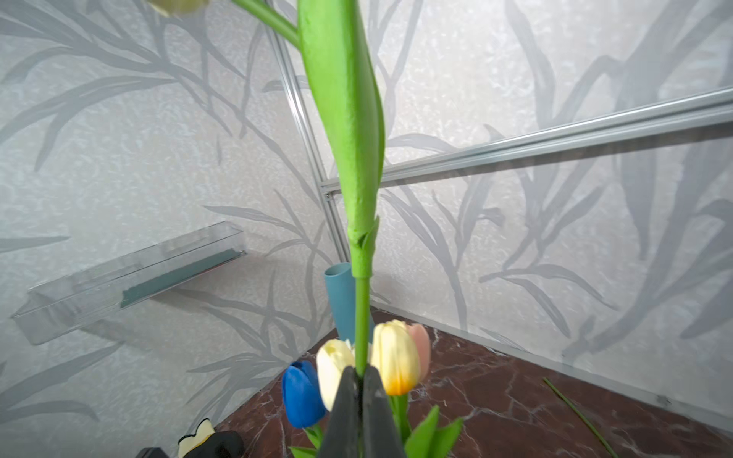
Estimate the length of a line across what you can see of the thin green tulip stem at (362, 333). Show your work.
True size ≈ 3.3 cm
Edge pixels: (362, 278), (362, 377)
Size in the image = 377 - 278 = 99 px
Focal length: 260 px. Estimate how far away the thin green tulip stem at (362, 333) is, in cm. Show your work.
Depth = focal length · true size / size in the image = 260 · 3.3 / 99 = 8.7 cm
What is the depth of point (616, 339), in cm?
42.0
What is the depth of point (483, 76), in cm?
42.0
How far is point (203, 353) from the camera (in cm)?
64.8
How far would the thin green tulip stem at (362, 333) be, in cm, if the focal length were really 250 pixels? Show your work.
Depth = focal length · true size / size in the image = 250 · 3.3 / 99 = 8.3 cm
